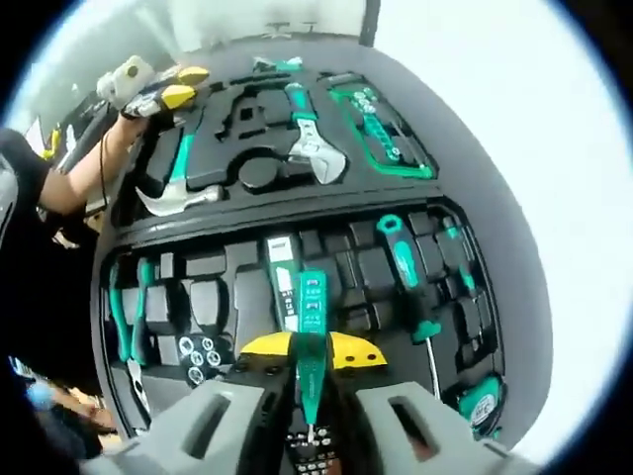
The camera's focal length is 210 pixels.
**How much farther into the scene does the screwdriver @ (x=407, y=277) lie than the surface at (x=334, y=363)? Answer in a sentence.**
The extra depth of the screwdriver @ (x=407, y=277) over the surface at (x=334, y=363) is 6.9 cm.

**Figure out whether the toolbox @ (x=158, y=213) or the surface at (x=413, y=139) is nearer the camera. Answer in a sentence.**
Between the surface at (x=413, y=139) and the toolbox @ (x=158, y=213), the lens is nearest to the toolbox @ (x=158, y=213).

**depth from camera for the surface at (x=251, y=117)
Answer in a sentence.**
Measured from the camera, the surface at (x=251, y=117) is 22.5 cm away.

**Checking: how far is the surface at (x=381, y=388) from my camera right now? Answer in a sentence.**
Along the camera's viewing axis, the surface at (x=381, y=388) is 5.5 cm out.

**Please determine how far apart the toolbox @ (x=158, y=213) and the surface at (x=470, y=163) are. Answer in a sentence.**
The estimated distance from the surface at (x=470, y=163) to the toolbox @ (x=158, y=213) is 41.0 cm.

**Depth to the surface at (x=273, y=108), please. Answer in a sentence.**
The surface at (x=273, y=108) is at a depth of 21.8 cm.

**Give me the range from the camera to the surface at (x=295, y=302). Answer in a sentence.**
The camera's distance to the surface at (x=295, y=302) comes out to 13.6 cm.

**Give me the range from the camera to the surface at (x=470, y=163). Answer in a sentence.**
Relative to the camera, the surface at (x=470, y=163) sits at a depth of 24.6 cm.

